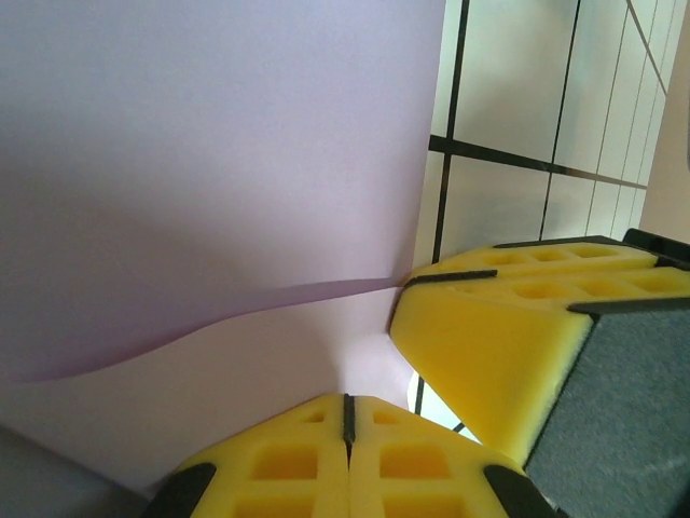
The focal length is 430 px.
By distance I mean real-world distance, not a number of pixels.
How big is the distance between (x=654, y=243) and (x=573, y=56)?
9.6 cm

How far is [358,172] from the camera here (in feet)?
0.290

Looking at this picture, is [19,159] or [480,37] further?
[480,37]

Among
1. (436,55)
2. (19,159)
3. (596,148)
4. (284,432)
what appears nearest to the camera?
(19,159)

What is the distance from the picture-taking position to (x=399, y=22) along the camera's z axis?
0.293ft

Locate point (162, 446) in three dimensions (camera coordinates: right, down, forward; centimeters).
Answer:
(-2.8, 2.8, 6.5)

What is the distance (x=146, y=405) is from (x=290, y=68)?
57 mm

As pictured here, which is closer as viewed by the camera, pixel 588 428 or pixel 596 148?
pixel 588 428

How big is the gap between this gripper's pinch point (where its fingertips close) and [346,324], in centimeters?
2.0

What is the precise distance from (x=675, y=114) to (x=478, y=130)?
1.744ft

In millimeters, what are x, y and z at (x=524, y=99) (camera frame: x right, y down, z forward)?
(65, -58, 151)

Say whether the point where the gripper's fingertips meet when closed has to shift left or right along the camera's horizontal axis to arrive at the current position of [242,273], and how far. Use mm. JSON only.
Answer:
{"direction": "left", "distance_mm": 18}

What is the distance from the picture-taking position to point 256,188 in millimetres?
70

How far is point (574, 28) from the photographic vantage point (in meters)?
0.178

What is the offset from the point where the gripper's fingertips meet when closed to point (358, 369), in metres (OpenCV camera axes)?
(0.002, -0.008, 0.008)

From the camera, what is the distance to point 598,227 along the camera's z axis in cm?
30.3

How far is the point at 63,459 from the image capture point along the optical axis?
0.178 feet

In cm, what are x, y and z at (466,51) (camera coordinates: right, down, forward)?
(3.3, -5.6, 11.3)

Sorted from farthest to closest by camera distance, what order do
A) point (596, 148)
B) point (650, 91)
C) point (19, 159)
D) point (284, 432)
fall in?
point (650, 91)
point (596, 148)
point (284, 432)
point (19, 159)

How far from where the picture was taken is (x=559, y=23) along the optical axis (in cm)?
16.3

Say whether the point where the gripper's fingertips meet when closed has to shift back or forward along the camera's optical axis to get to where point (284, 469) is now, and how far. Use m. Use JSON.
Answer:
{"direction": "back", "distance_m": 0.021}

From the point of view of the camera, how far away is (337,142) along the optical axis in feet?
0.270

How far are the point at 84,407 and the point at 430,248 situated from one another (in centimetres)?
8.9

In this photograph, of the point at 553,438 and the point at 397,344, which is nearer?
the point at 553,438

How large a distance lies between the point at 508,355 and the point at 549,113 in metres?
0.132

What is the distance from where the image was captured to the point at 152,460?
0.064 meters
